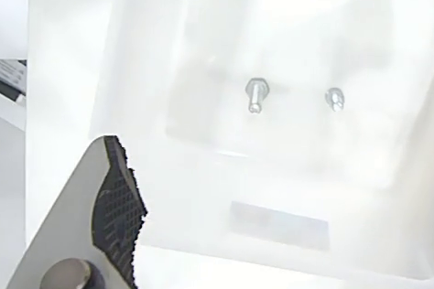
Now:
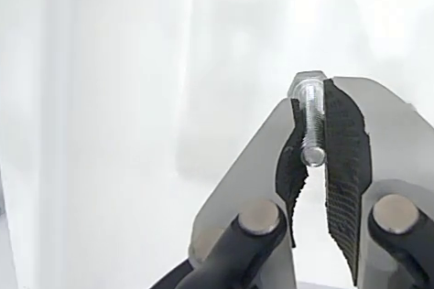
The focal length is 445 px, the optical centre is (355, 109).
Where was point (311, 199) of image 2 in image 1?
[267, 158]
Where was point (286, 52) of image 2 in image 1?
[250, 46]
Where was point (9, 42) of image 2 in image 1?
[46, 30]
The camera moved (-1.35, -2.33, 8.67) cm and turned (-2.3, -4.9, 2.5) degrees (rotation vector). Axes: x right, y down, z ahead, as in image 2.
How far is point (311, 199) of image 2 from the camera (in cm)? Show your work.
Same point in image 1: (267, 158)
Lens distortion: small
Corrected for the turn = (267, 158) rotated by (2.3, 4.9, -2.5) degrees = (308, 142)
Disparity in y = 142 - 199 = -57 px
Pixels from centre = 142 - 109 = 33 px
Depth = (focal length * move down - pixels from centre * move ahead) / disparity = (445 * (-2.33) - 33 * 8.67) / (-57) = (-1036.85 - 286.11) / (-57) = -1322.96 / (-57) = 23.2 cm
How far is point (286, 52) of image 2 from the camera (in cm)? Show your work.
Same point in image 1: (250, 46)
Lens distortion: small
Corrected for the turn = (250, 46) rotated by (2.3, 4.9, -2.5) degrees = (286, 33)
Disparity in y = 33 - 52 = -19 px
Pixels from centre = 33 - 109 = -76 px
Depth = (focal length * move down - pixels from centre * move ahead) / disparity = (445 * (-2.33) - (-76) * 8.67) / (-19) = (-1036.85 - (-658.92)) / (-19) = -377.93 / (-19) = 19.9 cm
